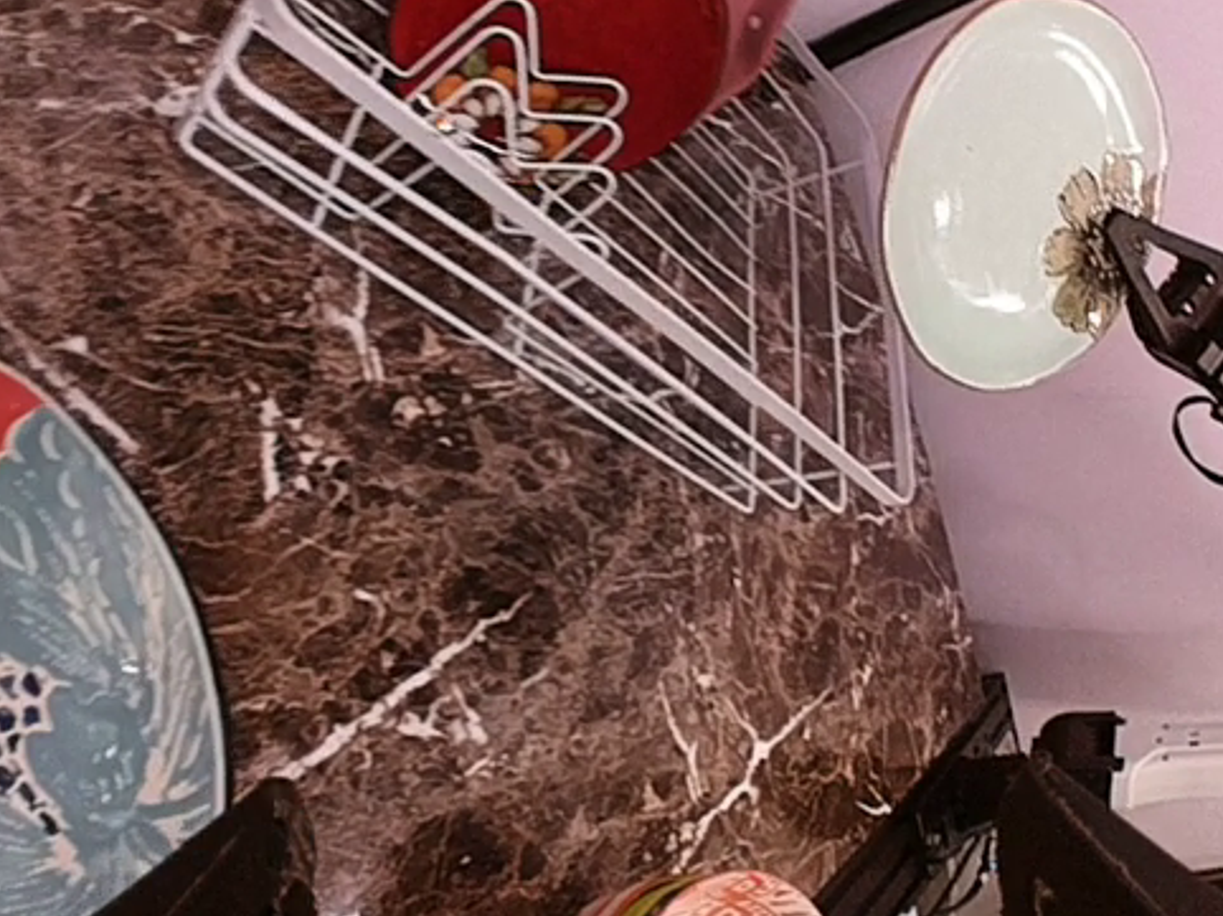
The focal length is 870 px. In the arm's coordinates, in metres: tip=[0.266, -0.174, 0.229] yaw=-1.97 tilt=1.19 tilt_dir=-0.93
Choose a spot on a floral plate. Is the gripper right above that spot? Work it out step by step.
Floral plate: pixel (1028, 128)
Where the gripper would land: (123, 773)
Gap right in the picture ~ 0.249 m
Gap up in the picture ~ 0.284 m
Picture right, in the arm's axes = (cos(yaw), sin(yaw)) = (cos(-1.97), sin(-1.97)) = (-0.389, -0.921)
Picture up, in the arm's axes = (-sin(yaw), cos(yaw)) = (0.921, -0.389)
Move = gap right * picture right + gap up * picture up = 0.249 * (-0.389, -0.921) + 0.284 * (0.921, -0.389) = (0.165, -0.340) m
Goal = tip + move = (0.266, -0.174) + (0.165, -0.340) = (0.431, -0.514) m
Distance to move = sqrt(0.165**2 + (-0.340)**2) = 0.378 m
Lined up (within 0.02 m)? 0.378 >= 0.02, so no
